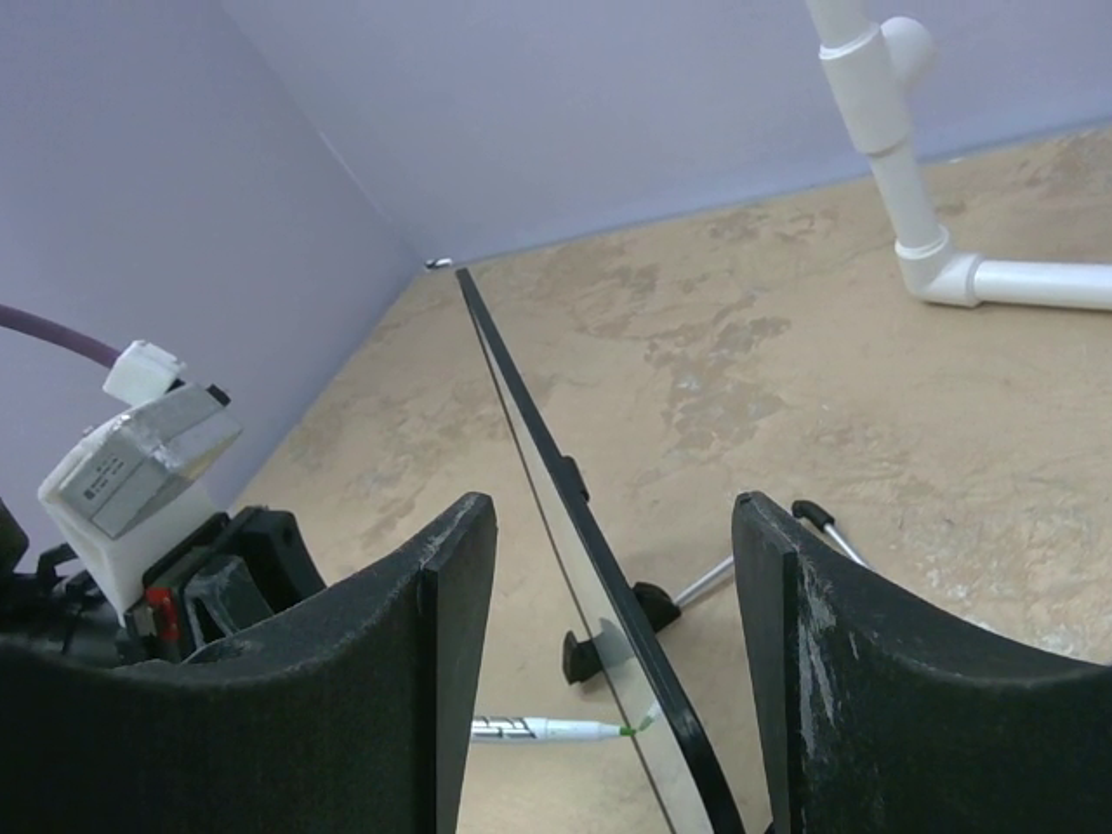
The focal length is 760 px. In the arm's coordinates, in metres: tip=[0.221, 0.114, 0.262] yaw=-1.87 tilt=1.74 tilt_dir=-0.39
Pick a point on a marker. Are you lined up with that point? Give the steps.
Marker: at (529, 734)
Going straight down, the gripper lands: below the image
Gap right in the image ≈ -0.180 m
Gap up in the image ≈ 0.139 m
Image right, in the arm's axes = (cos(yaw), sin(yaw)) = (cos(-1.87), sin(-1.87)) = (-0.295, -0.956)
Image up, in the arm's axes = (-sin(yaw), cos(yaw)) = (0.956, -0.295)
Move = gap right × image right + gap up × image up = -0.180 × (-0.295, -0.956) + 0.139 × (0.956, -0.295) = (0.186, 0.131) m
Target = tip + move = (0.221, 0.114) + (0.186, 0.131) = (0.407, 0.245) m
Distance to move = √(0.186² + 0.131²) = 0.228 m
Lined up (within 0.02 m)? 0.228 ≥ 0.02, so no
